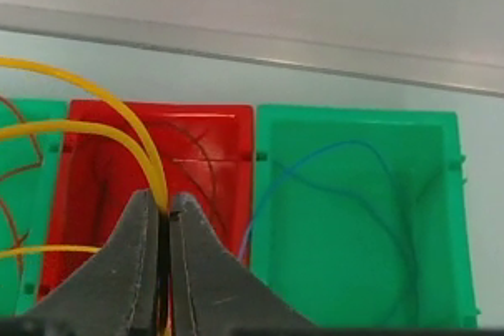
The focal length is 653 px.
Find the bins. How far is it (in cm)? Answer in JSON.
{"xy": [364, 115], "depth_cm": 39.7}
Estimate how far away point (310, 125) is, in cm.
40.2
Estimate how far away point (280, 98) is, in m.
0.50
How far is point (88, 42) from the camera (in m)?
0.55
